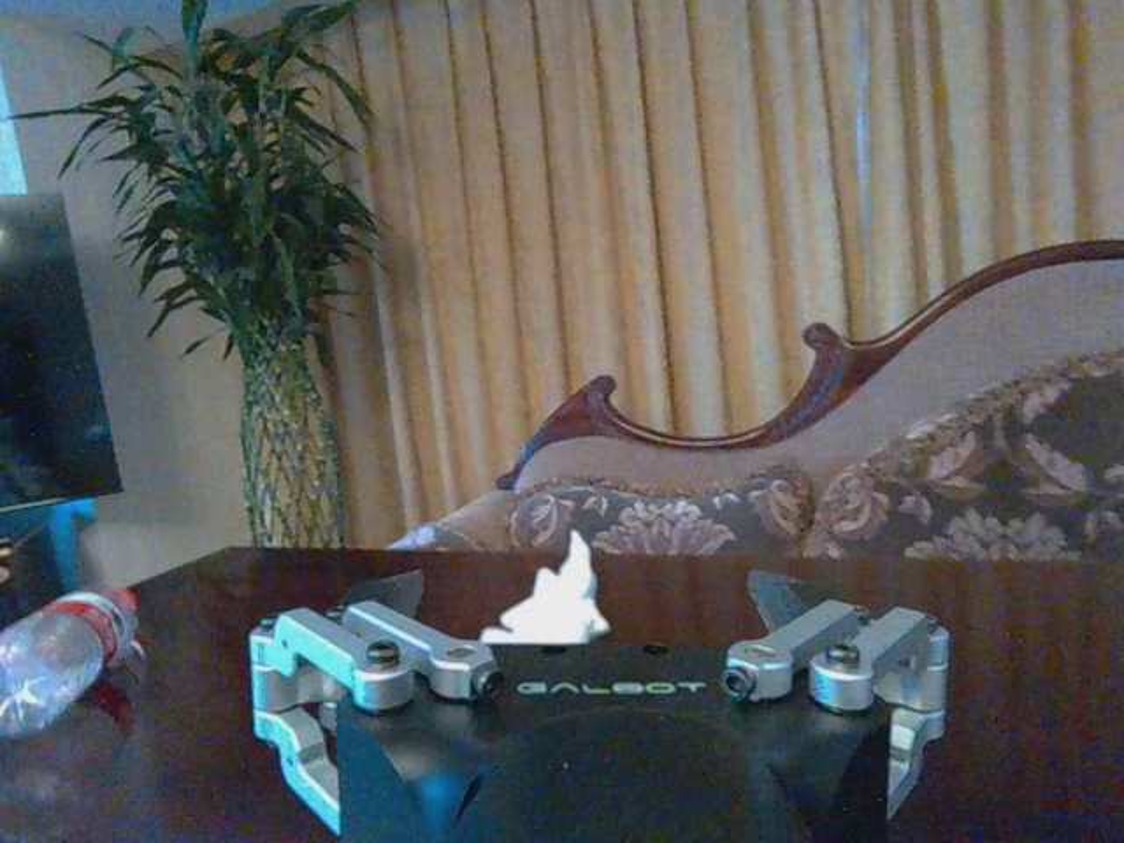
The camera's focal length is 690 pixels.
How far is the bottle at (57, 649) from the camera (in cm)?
46.0
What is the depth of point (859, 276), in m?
2.04
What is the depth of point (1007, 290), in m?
1.47
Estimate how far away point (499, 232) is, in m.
2.47
